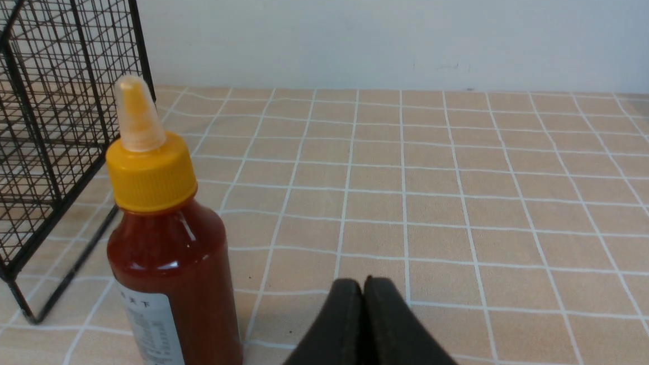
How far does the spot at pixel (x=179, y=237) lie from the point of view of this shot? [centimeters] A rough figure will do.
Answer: about 20 centimeters
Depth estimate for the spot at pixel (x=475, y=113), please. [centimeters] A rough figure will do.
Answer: about 54 centimeters
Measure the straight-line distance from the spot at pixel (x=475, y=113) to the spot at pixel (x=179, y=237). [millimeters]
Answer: about 418 millimeters
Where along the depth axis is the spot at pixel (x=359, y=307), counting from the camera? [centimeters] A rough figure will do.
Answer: about 10 centimeters
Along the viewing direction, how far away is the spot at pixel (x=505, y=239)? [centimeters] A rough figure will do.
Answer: about 38 centimeters
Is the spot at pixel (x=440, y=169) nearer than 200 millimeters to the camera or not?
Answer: no
